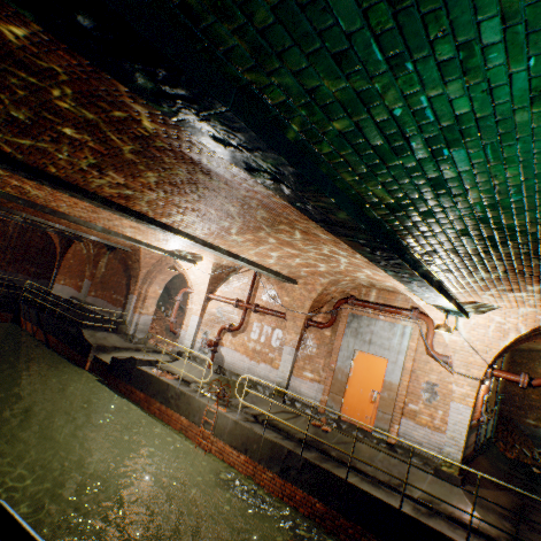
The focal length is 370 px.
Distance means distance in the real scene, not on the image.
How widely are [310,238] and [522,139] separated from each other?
464 centimetres

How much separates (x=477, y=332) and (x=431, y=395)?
2207 mm

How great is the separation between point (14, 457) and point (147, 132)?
16482mm

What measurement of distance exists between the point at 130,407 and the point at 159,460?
7.95 feet

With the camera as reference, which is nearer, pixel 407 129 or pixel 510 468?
pixel 407 129

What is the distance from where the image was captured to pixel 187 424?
38.2 ft

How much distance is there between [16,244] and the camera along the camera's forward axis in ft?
75.1

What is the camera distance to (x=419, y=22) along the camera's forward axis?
167cm

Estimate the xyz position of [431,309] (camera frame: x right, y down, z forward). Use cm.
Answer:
(407, 98, 928)

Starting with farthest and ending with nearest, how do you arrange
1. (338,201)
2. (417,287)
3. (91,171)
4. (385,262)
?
(417,287) > (91,171) > (385,262) > (338,201)

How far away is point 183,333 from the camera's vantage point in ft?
52.4

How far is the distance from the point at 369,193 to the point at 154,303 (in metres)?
17.1

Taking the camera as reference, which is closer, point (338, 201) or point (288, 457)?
point (338, 201)

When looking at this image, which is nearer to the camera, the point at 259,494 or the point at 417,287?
the point at 417,287

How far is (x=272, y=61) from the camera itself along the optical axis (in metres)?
1.97

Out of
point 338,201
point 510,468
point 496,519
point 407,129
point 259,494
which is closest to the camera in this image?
point 407,129

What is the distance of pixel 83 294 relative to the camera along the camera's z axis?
21.7m

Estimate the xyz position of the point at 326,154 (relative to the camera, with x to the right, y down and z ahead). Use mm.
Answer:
(428, -881, 2779)

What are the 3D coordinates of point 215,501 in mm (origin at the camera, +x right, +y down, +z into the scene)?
(-1539, 6453, 10328)

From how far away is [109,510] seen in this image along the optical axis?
12.3 meters

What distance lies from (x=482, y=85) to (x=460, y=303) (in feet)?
21.8

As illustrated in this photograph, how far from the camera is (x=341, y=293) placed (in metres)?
12.1

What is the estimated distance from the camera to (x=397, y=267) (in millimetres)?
5157
